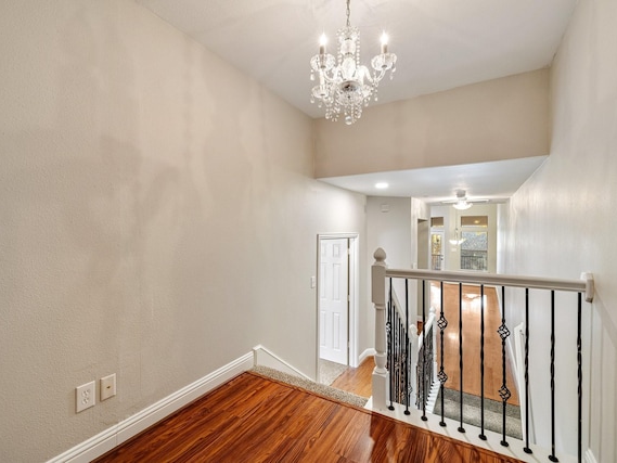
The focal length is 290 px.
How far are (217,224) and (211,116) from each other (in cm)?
83

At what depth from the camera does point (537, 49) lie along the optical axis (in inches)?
88.0

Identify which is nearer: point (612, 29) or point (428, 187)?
point (612, 29)

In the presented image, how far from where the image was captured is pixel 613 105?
1.31 metres

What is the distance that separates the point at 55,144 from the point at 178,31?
116 cm

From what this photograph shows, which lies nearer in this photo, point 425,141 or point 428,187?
point 425,141

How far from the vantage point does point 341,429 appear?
5.92ft

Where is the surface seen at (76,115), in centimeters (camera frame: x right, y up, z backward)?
(-118, 59, -145)

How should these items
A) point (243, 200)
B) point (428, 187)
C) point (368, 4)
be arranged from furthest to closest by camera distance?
point (428, 187), point (243, 200), point (368, 4)

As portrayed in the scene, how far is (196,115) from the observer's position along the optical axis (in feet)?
6.88

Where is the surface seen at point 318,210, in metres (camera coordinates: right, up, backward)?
(0.11, 0.26, -3.72)

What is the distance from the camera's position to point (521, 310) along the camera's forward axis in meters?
4.50

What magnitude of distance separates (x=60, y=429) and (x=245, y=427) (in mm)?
961

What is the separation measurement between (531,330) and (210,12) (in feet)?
13.1

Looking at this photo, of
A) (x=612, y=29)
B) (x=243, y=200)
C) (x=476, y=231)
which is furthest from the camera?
(x=476, y=231)

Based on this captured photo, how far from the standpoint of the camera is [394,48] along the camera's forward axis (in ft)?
7.23

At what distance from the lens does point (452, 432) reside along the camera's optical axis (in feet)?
5.78

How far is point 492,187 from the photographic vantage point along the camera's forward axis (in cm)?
422

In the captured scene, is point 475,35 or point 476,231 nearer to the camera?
point 475,35

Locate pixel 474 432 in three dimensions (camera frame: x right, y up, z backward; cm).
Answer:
(96, -117, -175)

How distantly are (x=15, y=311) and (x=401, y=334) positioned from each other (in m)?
2.55

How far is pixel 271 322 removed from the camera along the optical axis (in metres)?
2.89

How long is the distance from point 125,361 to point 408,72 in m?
2.98
